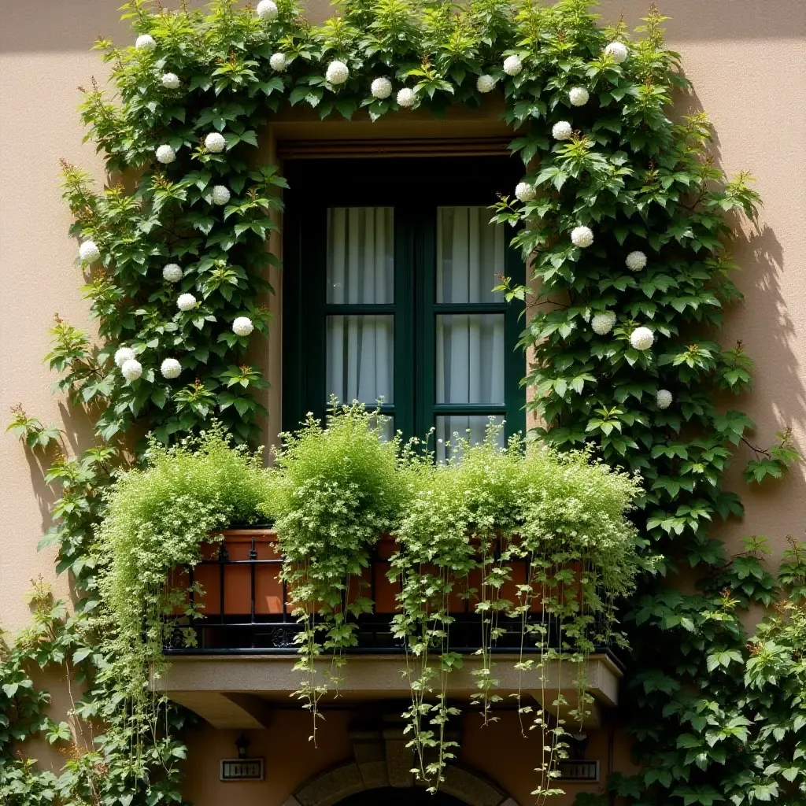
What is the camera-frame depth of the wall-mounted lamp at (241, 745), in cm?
1482.6
